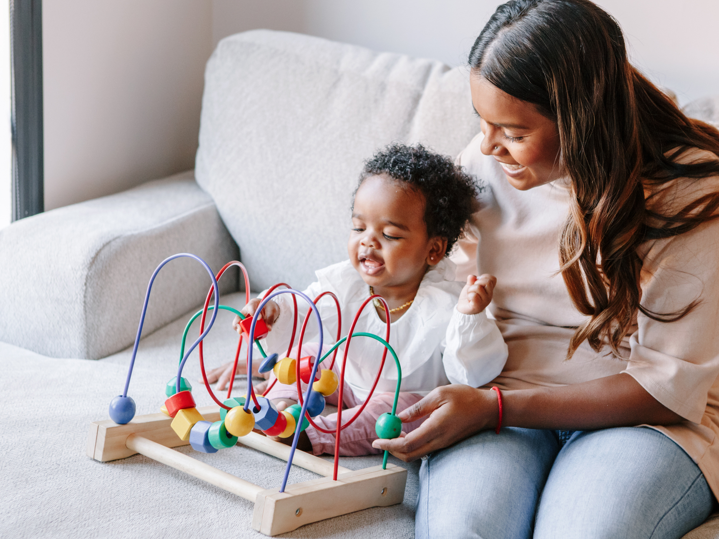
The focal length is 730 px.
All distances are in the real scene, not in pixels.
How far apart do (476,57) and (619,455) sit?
57 cm

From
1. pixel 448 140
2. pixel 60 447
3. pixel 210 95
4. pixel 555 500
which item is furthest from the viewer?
pixel 210 95

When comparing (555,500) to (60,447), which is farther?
(60,447)

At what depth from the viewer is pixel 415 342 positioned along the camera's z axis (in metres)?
1.18

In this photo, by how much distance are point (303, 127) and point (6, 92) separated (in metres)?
0.62

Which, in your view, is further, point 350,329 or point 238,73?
point 238,73

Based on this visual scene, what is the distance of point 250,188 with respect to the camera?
1.62m

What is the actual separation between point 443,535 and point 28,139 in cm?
121

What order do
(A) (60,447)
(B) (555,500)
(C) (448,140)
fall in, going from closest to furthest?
(B) (555,500), (A) (60,447), (C) (448,140)

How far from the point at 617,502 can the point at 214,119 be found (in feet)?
3.98

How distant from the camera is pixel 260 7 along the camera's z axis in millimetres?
1974

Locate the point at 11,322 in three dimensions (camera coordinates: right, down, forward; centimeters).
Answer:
(-67, 10, 142)

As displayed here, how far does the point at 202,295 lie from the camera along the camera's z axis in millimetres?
1656

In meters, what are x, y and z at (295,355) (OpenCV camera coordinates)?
(-0.11, 0.15, 1.27)

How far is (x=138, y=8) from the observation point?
1.77 m

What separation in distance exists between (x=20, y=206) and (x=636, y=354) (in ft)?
4.20

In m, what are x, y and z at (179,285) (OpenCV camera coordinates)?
(-0.38, 0.03, 1.56)

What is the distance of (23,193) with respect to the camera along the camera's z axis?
62.1 inches

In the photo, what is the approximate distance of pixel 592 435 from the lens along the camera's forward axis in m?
1.01

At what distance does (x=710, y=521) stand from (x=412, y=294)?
562 millimetres

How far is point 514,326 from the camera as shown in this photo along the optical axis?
1.15 meters

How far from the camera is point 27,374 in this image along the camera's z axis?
1.30 m

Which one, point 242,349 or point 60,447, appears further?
point 242,349
